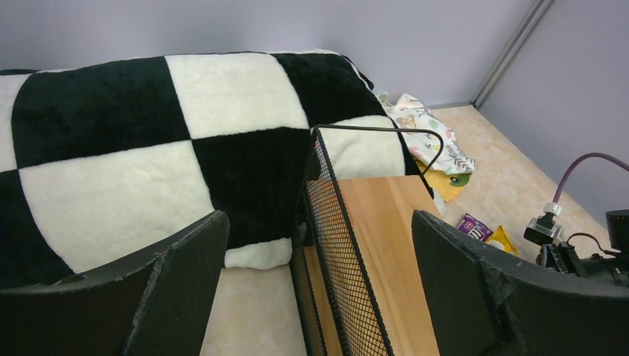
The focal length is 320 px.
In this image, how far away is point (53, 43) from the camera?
1.479 feet

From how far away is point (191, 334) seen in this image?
0.106 meters

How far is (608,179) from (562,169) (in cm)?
9.3

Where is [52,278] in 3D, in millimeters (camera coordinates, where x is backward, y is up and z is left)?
(-306, -97, 258)

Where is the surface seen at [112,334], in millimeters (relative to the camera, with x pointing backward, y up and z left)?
(-65, -32, 43)

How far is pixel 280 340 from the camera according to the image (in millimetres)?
403

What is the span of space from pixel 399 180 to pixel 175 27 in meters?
0.419

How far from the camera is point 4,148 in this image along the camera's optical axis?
29.5 centimetres

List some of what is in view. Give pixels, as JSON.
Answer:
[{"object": "mesh side wall", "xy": [348, 259]}]

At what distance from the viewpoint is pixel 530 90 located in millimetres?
821

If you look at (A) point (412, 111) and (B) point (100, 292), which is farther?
(A) point (412, 111)

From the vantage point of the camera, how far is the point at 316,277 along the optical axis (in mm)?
362

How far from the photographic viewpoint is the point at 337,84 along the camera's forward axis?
0.484m

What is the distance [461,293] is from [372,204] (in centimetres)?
26.6

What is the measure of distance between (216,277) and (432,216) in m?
0.093

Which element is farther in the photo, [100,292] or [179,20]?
[179,20]

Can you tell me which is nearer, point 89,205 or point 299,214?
point 89,205

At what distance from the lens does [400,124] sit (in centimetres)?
71.4
